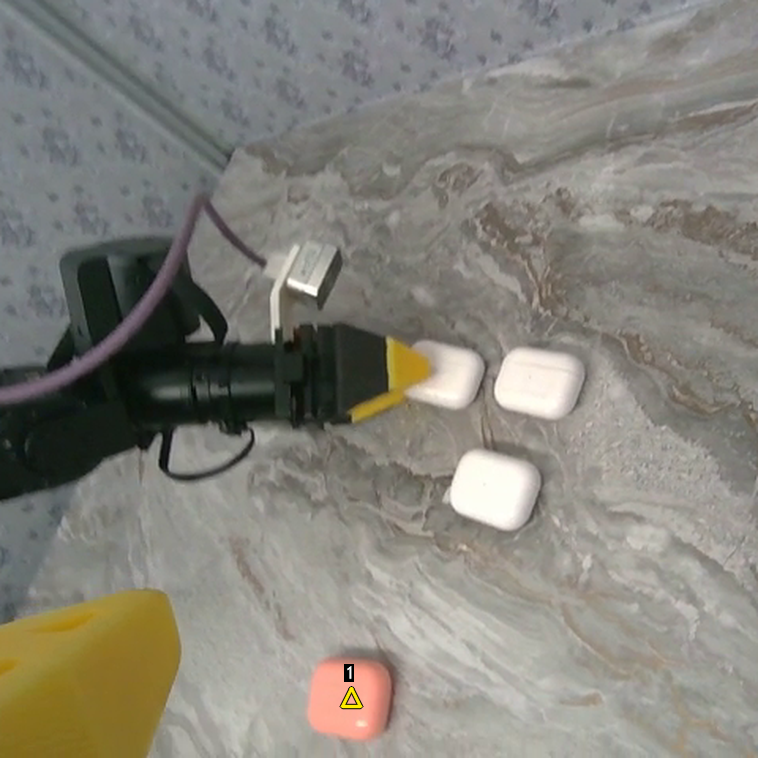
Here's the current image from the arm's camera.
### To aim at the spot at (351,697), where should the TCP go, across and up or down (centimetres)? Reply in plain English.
7.4 centimeters to the left and 26.8 centimeters down in the end effector's frame.

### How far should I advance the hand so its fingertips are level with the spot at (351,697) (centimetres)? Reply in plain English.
19.0 centimeters in the pointing direction.

